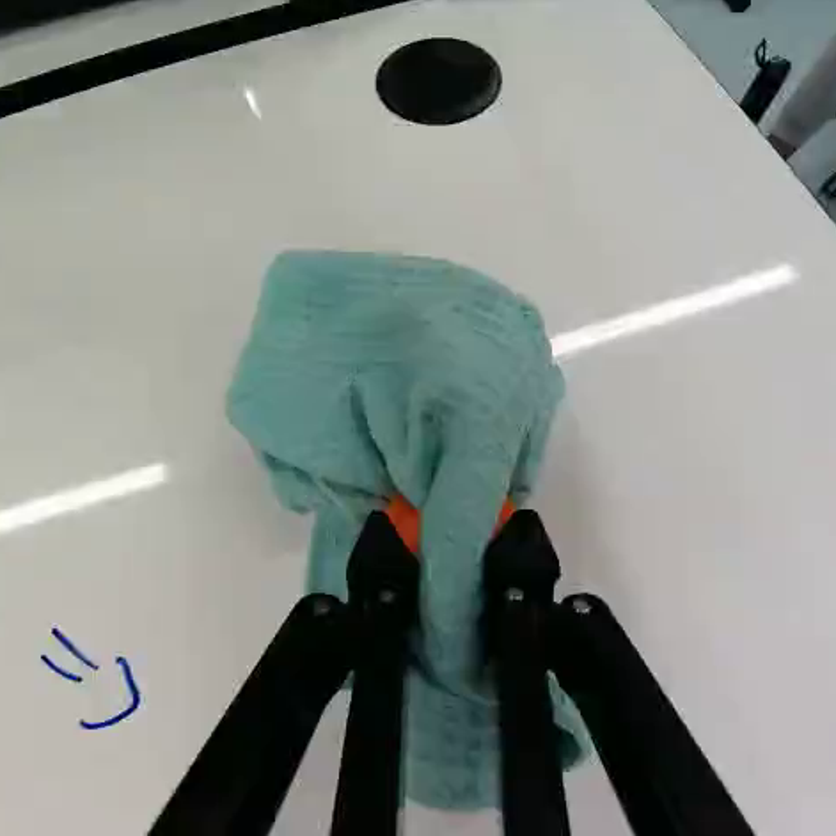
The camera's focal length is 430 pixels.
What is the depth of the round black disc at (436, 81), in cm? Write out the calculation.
Physical size ≈ 9.1 cm
Opposite edges: (375, 81), (501, 81)
Apparent size = 501 - 375 = 126 px
Distance = focal length × physical size / apparent size = 430 × 9.1 / 126 = 31.1 cm
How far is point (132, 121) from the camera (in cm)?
29.7
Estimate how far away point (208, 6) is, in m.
0.333
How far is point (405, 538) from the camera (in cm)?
14.0
